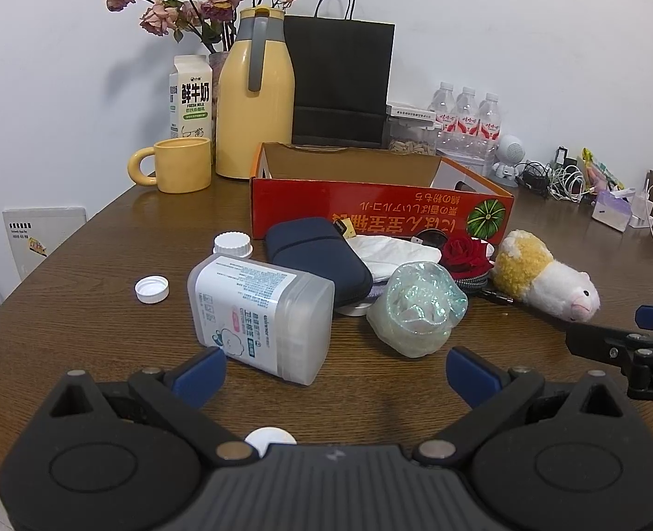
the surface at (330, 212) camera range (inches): 14.8
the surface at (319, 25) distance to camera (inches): 23.1
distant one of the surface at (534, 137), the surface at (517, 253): surface at (534, 137)
